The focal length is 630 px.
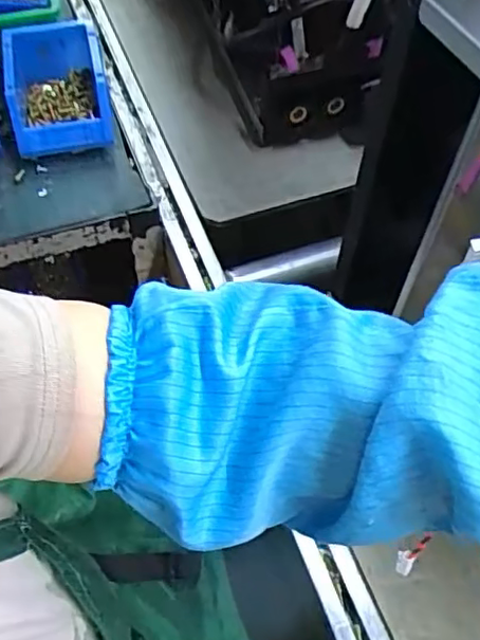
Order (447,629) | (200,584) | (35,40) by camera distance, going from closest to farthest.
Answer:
1. (447,629)
2. (200,584)
3. (35,40)

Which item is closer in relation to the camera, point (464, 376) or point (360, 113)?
point (464, 376)

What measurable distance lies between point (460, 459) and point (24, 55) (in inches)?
28.37

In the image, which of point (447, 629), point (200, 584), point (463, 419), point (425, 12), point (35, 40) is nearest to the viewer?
point (463, 419)

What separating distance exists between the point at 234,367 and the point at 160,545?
0.403 m

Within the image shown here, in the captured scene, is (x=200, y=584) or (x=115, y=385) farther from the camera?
(x=200, y=584)

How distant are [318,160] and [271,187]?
0.080m

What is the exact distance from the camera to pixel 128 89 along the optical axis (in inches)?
33.15

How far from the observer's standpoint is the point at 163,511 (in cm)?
27.6

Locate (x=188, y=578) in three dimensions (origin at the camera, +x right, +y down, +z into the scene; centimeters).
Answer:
(-5.1, 25.8, 61.3)

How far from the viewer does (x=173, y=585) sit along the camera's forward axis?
22.97 inches

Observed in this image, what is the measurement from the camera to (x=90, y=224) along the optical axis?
2.225 feet

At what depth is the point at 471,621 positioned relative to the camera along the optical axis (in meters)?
0.494

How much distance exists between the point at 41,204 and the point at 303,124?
314 mm

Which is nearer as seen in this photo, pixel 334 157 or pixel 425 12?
pixel 425 12

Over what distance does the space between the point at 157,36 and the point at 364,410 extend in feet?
2.596

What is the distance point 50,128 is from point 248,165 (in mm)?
231

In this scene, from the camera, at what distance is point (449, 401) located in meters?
0.224

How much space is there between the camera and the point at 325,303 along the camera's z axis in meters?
0.265

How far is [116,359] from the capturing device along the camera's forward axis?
25.1 cm

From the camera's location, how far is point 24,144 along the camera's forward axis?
0.692m

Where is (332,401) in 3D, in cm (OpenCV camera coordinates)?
(3.5, 3.1, 24.4)

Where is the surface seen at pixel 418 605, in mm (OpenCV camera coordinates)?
(142, 227, 496)
